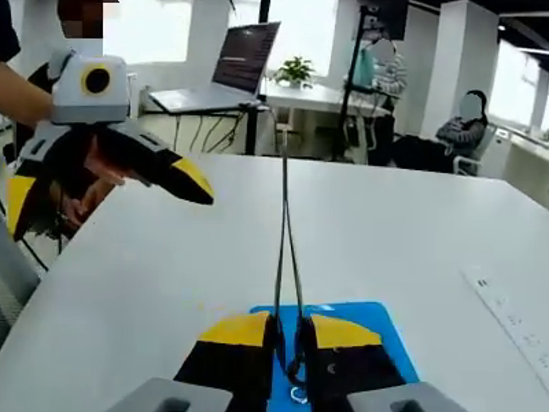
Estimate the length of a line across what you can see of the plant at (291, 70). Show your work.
Actual span ≈ 38.3 cm
Edge pixels: (277, 70), (312, 70)
Span in pixels = 312 − 277 = 35 px
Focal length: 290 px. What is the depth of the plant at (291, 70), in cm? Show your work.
Distance = focal length × actual span ÷ span in pixels = 290 × 38.3 ÷ 35 = 317.3 cm
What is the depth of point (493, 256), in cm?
41.4
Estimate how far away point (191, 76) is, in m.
4.00
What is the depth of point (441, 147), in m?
2.00
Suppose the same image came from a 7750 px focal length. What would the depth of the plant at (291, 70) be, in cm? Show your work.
Distance = focal length × actual span ÷ span in pixels = 7750 × 38.3 ÷ 35 = 8480.7 cm
